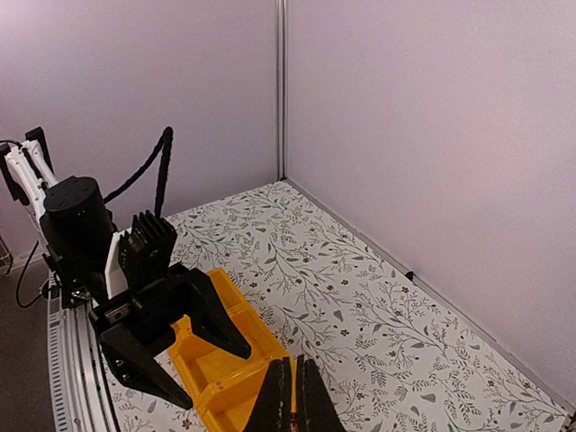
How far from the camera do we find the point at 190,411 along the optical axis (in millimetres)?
435

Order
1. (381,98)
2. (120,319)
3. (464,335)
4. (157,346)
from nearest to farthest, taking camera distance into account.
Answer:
(120,319) → (157,346) → (464,335) → (381,98)

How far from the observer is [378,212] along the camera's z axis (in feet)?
2.573

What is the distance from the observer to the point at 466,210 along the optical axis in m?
0.550

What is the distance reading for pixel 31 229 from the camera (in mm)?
723

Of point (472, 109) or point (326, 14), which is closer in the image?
point (472, 109)

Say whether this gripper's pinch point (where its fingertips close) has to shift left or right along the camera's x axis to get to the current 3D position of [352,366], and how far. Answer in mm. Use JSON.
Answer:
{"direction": "right", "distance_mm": 117}

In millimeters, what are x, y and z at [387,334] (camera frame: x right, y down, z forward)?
(201, 247, 575)

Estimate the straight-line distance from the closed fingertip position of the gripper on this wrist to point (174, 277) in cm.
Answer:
18.2

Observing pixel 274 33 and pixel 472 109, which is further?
pixel 274 33

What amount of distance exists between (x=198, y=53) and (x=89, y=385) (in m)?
0.876

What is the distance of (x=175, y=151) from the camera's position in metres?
0.925

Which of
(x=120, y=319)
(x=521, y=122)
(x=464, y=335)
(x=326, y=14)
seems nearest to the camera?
(x=120, y=319)

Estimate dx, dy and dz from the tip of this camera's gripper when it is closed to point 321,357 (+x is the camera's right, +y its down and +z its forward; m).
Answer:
(0.060, 0.221, 0.444)

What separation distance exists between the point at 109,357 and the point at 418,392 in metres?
0.511

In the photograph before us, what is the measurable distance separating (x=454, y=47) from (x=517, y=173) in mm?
256

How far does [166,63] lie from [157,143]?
248 millimetres

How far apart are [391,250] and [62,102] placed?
978 millimetres

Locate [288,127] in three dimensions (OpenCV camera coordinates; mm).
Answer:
(-2, -298, 1034)

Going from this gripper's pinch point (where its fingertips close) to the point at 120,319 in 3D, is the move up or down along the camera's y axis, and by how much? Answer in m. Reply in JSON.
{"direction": "down", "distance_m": 0.032}

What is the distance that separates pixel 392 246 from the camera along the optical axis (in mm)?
773

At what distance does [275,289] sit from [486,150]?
0.528m

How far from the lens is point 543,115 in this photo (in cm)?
36.0

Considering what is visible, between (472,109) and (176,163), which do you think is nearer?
(472,109)

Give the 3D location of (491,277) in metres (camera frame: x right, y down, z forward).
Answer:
(0.419, 0.132, 0.530)

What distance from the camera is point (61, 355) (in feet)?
1.588

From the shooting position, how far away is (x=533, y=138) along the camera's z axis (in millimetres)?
388
